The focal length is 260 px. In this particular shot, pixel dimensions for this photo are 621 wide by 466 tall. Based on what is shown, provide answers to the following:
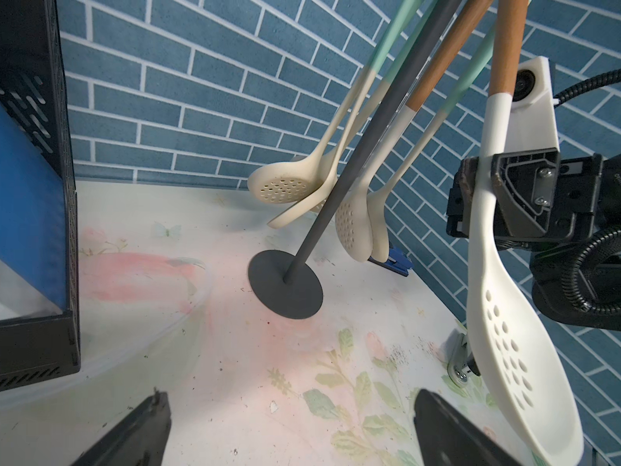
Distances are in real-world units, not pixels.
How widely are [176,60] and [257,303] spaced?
359 millimetres

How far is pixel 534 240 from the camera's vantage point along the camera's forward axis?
0.202m

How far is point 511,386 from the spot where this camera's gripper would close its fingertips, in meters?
0.145

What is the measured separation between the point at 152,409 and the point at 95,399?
224 millimetres

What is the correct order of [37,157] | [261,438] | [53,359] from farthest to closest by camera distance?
[37,157] → [261,438] → [53,359]

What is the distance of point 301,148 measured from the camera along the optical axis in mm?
646

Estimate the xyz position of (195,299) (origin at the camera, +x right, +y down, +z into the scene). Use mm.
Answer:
(-157, 85, 338)

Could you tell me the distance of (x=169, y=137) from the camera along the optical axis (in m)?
0.451

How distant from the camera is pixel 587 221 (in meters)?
0.200

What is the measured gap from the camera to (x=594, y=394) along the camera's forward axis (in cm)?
54.2

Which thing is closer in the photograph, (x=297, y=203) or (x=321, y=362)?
(x=297, y=203)

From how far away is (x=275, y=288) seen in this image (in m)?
0.419

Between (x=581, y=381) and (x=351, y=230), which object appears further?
(x=581, y=381)

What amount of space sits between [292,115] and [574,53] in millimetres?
536

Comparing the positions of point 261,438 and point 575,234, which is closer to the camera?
point 575,234

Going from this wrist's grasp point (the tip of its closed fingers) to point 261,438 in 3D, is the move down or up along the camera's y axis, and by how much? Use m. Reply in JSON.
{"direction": "down", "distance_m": 0.150}

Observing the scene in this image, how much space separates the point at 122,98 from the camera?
0.378 meters

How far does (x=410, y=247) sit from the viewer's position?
0.788m

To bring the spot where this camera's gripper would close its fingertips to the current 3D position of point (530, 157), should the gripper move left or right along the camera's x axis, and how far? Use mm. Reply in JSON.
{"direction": "right", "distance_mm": 151}

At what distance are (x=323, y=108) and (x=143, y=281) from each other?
19.20 inches

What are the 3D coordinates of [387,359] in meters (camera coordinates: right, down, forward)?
(0.127, 0.199, 0.437)

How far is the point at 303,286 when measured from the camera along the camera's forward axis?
1.492 feet

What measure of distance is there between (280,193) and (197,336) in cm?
20.7

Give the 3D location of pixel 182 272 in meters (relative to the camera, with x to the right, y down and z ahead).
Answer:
(-0.184, 0.053, 0.358)

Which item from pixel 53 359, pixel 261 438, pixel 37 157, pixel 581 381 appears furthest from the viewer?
pixel 581 381

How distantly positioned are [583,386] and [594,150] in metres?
0.434

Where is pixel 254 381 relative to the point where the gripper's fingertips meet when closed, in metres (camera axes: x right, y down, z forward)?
(-0.062, 0.113, 0.210)
